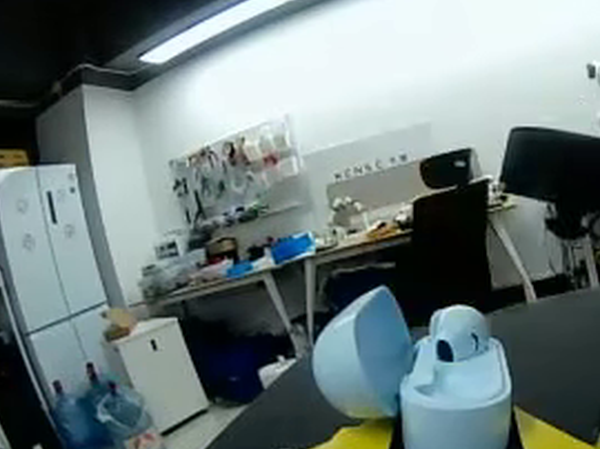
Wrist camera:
[INFO] distance camera to the spot at x=254, y=72: 353 centimetres
[INFO] sensor-to-open light-blue earbud case seen at x=454, y=398 distance: 8 centimetres
[INFO] the spot at x=443, y=16 z-depth: 288 centimetres
[INFO] range to the spot at x=112, y=394: 230 centimetres
